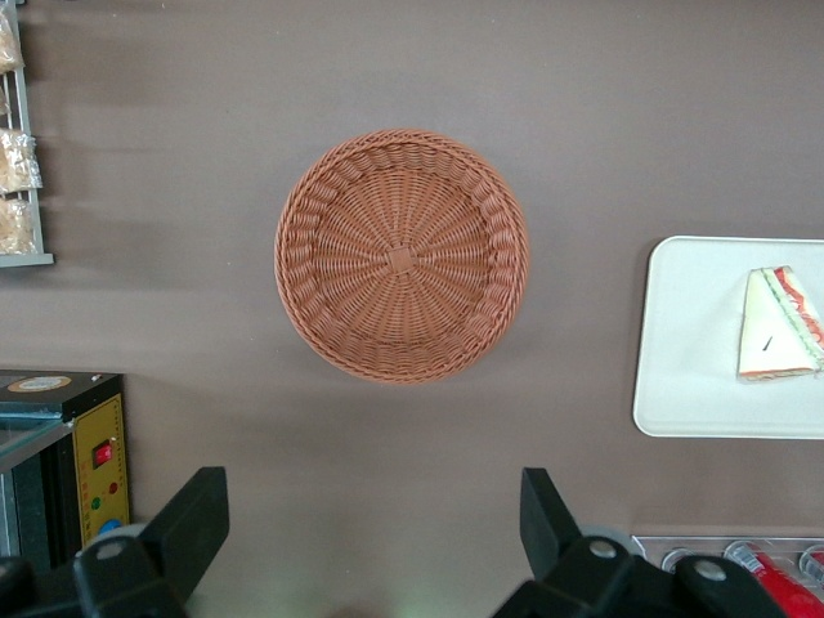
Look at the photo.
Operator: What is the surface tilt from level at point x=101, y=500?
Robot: 88 deg.
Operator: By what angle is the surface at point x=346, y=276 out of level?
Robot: 1 deg.
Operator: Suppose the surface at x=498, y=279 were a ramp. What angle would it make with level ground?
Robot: 51 deg.
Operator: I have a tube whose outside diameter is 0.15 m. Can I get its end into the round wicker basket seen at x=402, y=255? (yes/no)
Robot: Yes.
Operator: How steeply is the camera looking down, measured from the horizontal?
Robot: 81 deg.
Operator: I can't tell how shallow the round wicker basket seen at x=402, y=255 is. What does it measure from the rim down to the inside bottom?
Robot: 0.04 m.
